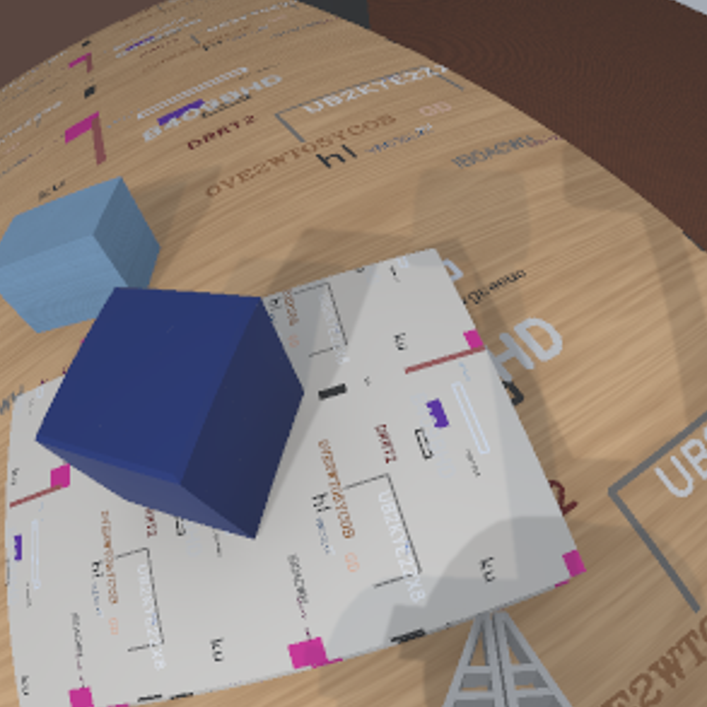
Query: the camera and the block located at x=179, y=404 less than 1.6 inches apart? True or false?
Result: False
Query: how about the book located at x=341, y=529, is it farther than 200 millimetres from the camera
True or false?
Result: False
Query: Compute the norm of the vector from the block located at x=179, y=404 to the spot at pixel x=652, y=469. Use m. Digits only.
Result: 0.143
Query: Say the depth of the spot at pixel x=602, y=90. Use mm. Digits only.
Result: 2037
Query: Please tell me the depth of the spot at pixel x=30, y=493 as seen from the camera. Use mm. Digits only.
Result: 152
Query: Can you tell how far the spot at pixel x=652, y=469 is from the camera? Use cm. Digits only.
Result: 14.1
